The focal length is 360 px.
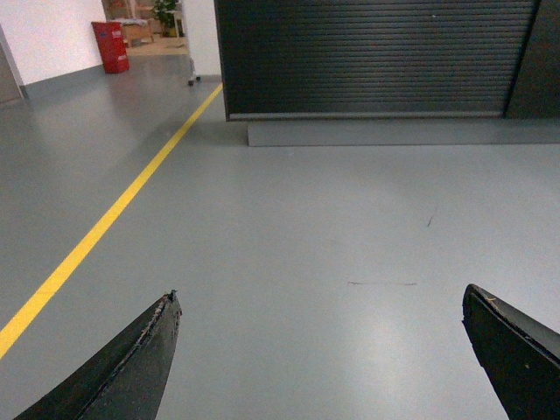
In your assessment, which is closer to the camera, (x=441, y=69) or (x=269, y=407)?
(x=269, y=407)

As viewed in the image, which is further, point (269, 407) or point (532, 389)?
point (269, 407)

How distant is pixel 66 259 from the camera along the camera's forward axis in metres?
1.05

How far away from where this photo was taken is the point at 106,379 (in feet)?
0.23

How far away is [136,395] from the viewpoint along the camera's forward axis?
77mm

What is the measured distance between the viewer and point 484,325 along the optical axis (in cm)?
8.9

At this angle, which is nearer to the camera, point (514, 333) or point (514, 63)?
point (514, 333)

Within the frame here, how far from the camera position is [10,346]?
0.79 meters

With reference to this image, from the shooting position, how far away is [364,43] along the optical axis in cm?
151.8

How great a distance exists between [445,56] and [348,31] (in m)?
0.44

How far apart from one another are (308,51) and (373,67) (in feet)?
0.97

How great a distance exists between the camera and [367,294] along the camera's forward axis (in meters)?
0.90

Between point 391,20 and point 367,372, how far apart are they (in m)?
1.40

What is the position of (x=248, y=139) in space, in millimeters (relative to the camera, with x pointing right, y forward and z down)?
(-221, 1923, -424)

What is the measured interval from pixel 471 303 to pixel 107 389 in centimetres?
9.0

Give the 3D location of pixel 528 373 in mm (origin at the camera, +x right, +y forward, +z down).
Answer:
(52, 75, 34)

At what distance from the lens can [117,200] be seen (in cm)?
134.1
